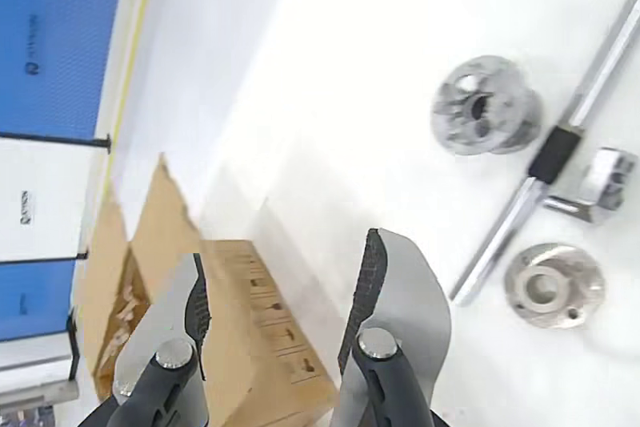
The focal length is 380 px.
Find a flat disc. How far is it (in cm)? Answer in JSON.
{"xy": [555, 283], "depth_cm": 23.1}
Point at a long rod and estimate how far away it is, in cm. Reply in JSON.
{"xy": [559, 152], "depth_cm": 22.5}
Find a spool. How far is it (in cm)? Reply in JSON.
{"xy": [486, 104], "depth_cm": 22.2}
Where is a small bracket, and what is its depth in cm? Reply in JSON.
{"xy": [606, 174], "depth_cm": 20.0}
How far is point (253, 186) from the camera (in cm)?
51.8
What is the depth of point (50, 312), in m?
4.407
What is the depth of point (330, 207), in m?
0.408
